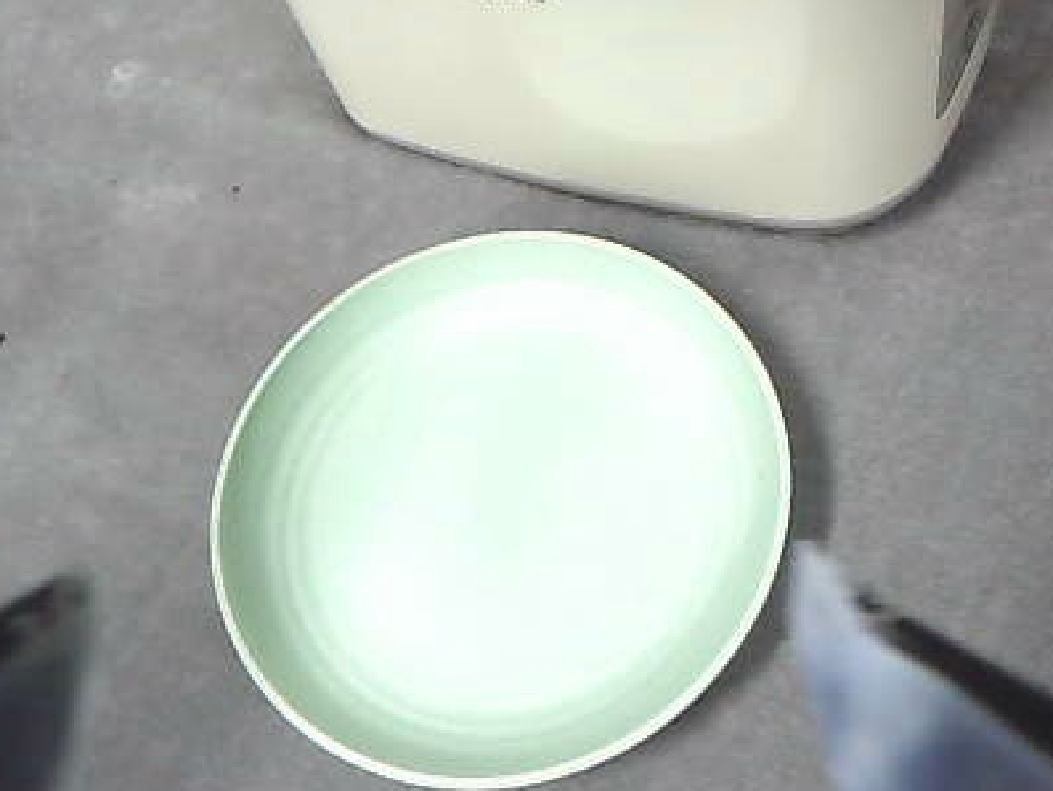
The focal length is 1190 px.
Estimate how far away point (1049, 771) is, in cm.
9.1
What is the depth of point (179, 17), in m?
0.601
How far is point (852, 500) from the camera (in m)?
0.392
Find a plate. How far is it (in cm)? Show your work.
Position in the image: (502, 500)
Endpoints: (213, 510), (789, 510)
Span in pixels = 789 − 213 = 576 px
Actual span ≈ 19.7 cm
Depth = focal length × actual span / span in pixels = 1190 × 19.7 / 576 = 40.7 cm
